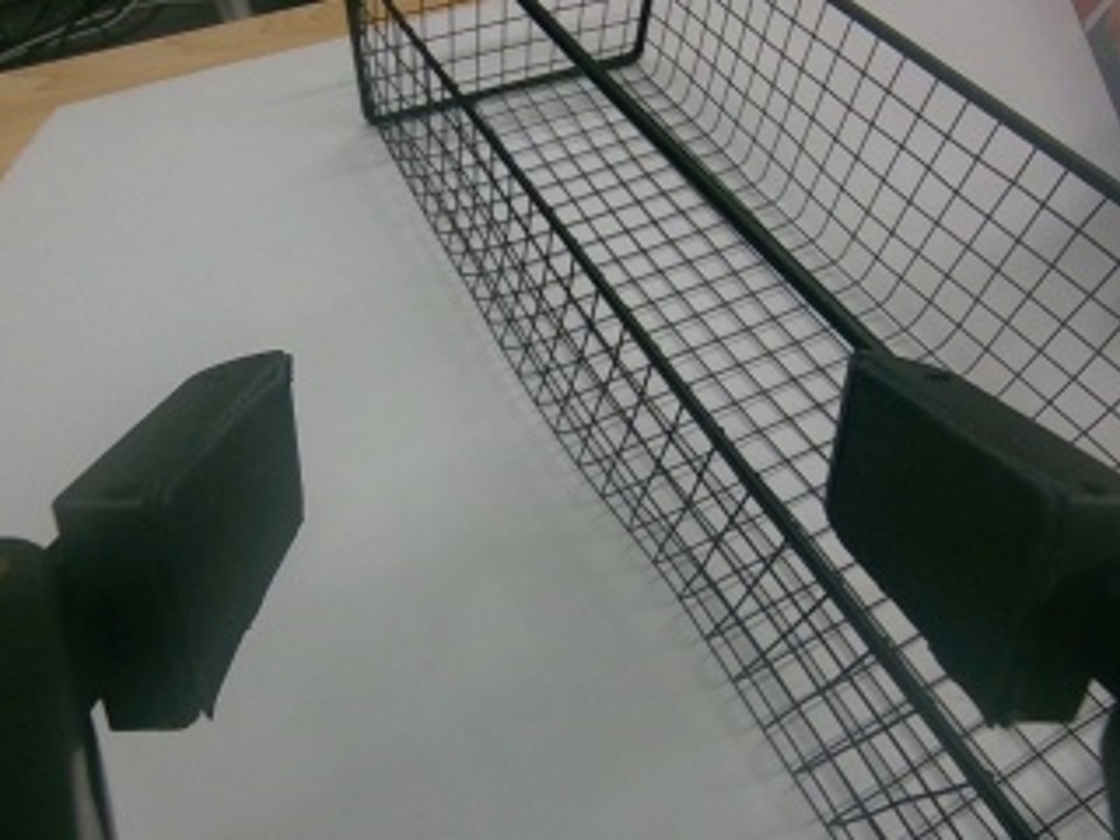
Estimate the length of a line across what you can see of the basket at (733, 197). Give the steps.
Physical size ≈ 16.8 cm
Opposite edges: (606, 501), (1090, 167)
Size in the image = √((1090 - 606)² + (501 - 167)²) = 588 px
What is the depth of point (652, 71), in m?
0.376
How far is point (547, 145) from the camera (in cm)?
34.3
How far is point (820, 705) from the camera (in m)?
0.207
